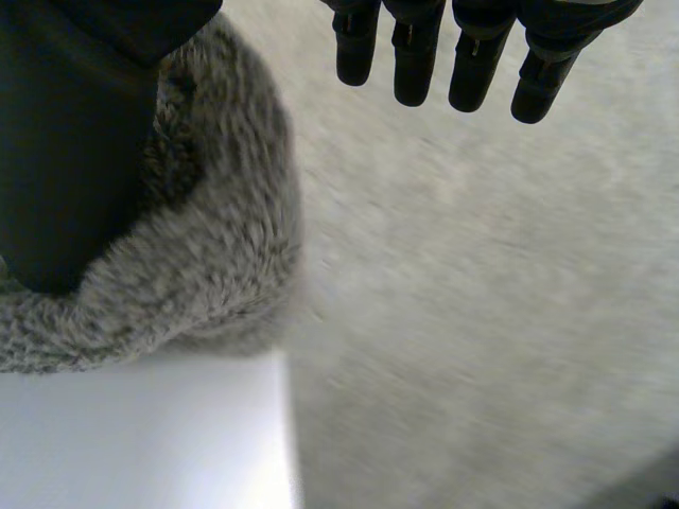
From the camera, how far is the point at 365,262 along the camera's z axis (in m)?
0.562

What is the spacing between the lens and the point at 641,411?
0.777 meters

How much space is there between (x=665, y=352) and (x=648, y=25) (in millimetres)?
541

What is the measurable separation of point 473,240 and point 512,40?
0.249 meters

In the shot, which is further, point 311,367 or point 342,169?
point 311,367

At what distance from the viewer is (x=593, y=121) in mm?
538

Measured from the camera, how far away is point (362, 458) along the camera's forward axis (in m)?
0.703

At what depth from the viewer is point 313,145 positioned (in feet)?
1.612

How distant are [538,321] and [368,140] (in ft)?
1.310

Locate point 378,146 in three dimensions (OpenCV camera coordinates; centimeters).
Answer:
(5.1, -12.6, 50.5)

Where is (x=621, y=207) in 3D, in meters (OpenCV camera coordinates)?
(0.410, -0.063, 0.596)

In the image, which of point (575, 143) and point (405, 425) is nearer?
point (575, 143)

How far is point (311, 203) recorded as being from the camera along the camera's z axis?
0.518 metres

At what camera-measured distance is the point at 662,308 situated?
0.684 meters

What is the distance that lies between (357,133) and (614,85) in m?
0.337

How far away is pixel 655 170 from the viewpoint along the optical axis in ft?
1.905

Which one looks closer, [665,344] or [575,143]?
[575,143]

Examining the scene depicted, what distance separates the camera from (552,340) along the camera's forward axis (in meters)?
0.672

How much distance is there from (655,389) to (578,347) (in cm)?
21.8

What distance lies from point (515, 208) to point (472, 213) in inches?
2.44

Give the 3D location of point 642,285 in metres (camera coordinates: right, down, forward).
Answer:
(0.488, 0.055, 0.659)
